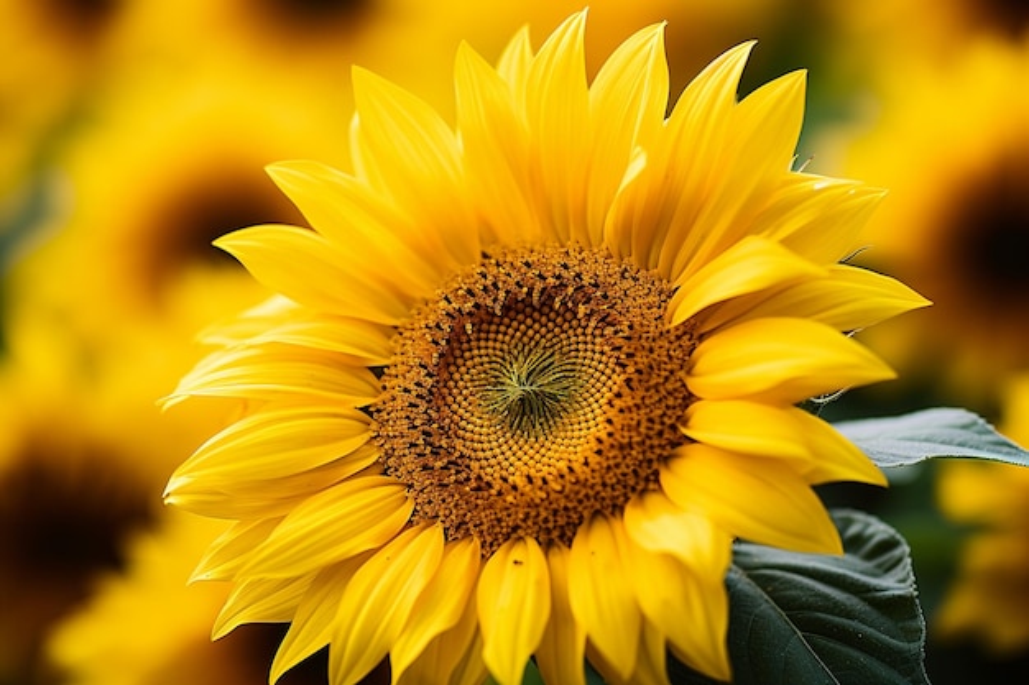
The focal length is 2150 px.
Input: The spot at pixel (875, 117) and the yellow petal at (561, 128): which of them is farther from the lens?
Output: spot at pixel (875, 117)
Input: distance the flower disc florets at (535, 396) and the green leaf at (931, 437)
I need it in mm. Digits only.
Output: 96
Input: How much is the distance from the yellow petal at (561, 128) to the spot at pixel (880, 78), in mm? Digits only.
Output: 194
